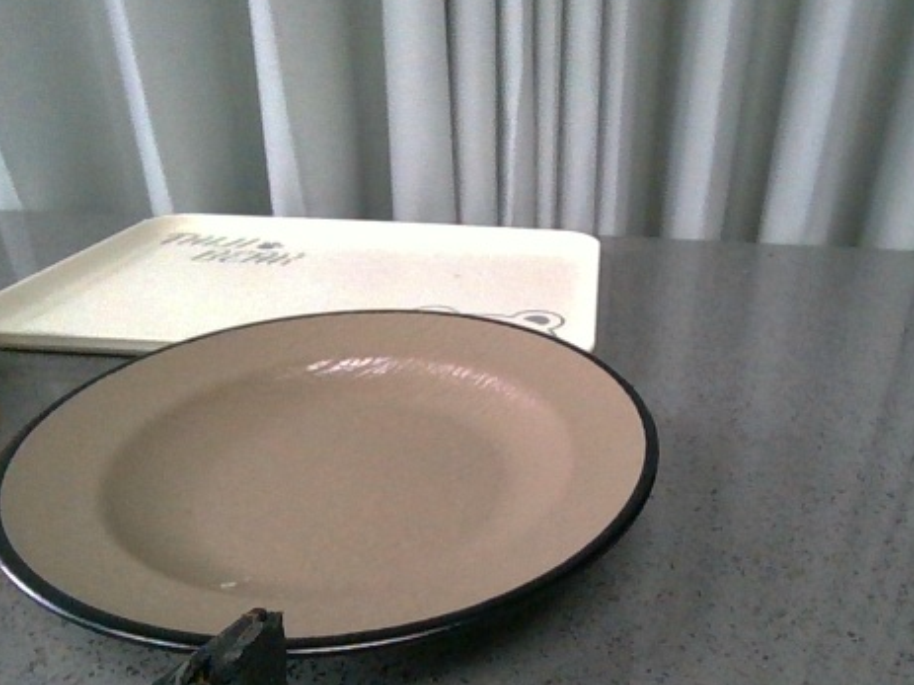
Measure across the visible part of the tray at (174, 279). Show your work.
Actual span ≈ 39.8 cm
Opposite edges: (12, 285), (596, 280)
Span in the image = √((596 - 12)² + (285 - 280)²) = 584 px
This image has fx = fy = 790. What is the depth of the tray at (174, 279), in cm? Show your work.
Depth = focal length × actual span / span in the image = 790 × 39.8 / 584 = 53.8 cm
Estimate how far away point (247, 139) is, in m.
0.715
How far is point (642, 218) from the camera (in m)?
0.718
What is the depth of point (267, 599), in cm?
23.3
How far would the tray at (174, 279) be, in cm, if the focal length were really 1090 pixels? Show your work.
Depth = focal length × actual span / span in the image = 1090 × 39.8 / 584 = 74.3 cm
